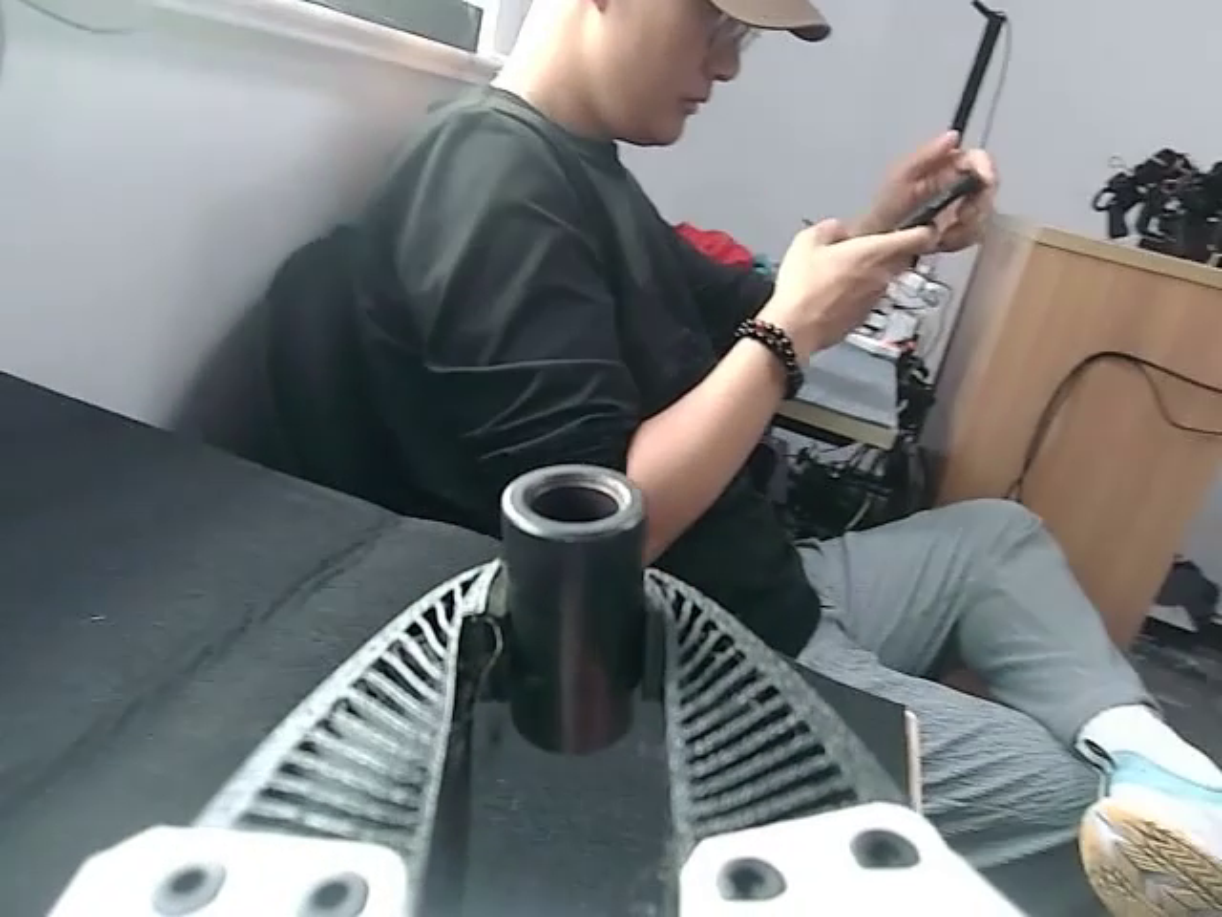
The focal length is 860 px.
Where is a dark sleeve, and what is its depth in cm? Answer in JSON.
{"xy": [575, 639], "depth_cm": 11.9}
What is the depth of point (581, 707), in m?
0.124
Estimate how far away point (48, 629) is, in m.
0.361
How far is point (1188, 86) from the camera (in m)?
1.768
